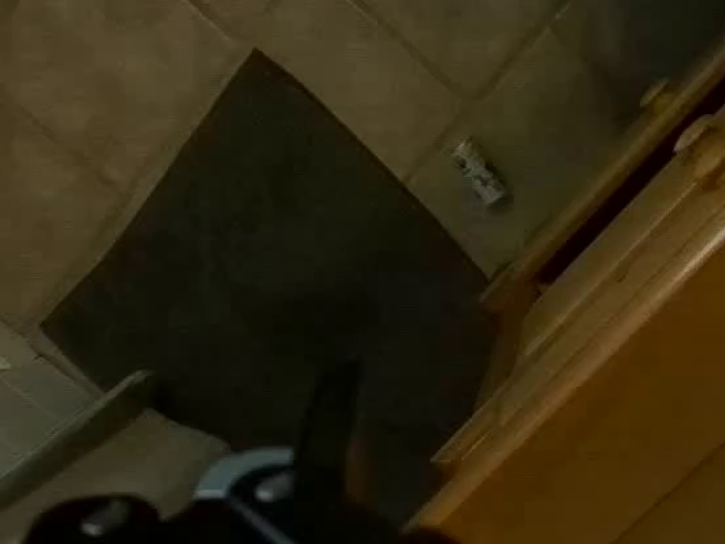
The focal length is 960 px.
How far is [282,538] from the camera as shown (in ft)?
0.349

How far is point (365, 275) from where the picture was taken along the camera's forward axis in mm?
1489

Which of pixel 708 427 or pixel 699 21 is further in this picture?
pixel 699 21

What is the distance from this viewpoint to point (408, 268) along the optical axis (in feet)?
4.820

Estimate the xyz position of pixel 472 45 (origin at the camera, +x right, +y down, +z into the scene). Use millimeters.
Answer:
(158, -324, 1363)

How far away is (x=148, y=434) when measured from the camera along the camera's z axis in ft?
5.043

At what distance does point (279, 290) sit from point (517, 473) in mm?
1001

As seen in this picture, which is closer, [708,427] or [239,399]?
[708,427]

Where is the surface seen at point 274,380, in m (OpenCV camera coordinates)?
(-0.139, 0.175, 1.568)

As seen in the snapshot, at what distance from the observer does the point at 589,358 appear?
0.533m

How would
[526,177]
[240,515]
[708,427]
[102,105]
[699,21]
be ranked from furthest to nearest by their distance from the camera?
[102,105], [526,177], [699,21], [708,427], [240,515]

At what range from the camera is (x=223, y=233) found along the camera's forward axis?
1.528 m

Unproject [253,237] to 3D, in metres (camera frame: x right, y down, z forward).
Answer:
(-0.167, -0.053, 1.517)

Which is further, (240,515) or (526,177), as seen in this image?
(526,177)

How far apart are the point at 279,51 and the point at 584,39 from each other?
0.444m

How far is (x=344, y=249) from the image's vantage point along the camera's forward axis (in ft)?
4.878

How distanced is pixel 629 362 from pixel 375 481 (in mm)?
1094

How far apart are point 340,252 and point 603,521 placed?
969 mm

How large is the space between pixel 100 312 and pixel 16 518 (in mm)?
428

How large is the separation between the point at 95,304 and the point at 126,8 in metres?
0.476

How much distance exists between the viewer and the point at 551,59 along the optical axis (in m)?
1.341

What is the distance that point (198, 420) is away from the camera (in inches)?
63.82

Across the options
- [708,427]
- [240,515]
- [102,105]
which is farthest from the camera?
[102,105]
